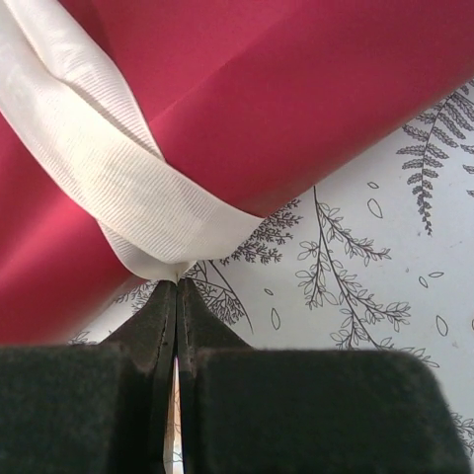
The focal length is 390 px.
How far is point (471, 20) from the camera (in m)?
0.11
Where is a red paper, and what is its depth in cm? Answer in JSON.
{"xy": [261, 94], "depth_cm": 10.5}
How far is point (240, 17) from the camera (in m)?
0.10
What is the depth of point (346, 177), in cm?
15.5
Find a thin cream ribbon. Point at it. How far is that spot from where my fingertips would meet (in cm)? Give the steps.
Where the fingertips would meet: at (178, 285), depth ≈ 14.9 cm
Thin cream ribbon: at (56, 88), depth ≈ 10.9 cm
Forward = object depth - fingertip depth = 10.9 - 14.9 = -4.0 cm
Right of the fingertips ≈ -3.4 cm
Down from the fingertips ≈ -6.1 cm
Distance = √(forward² + right² + down²) = √((-4.0)² + (-3.4)² + (-6.1)²) = 8.0 cm
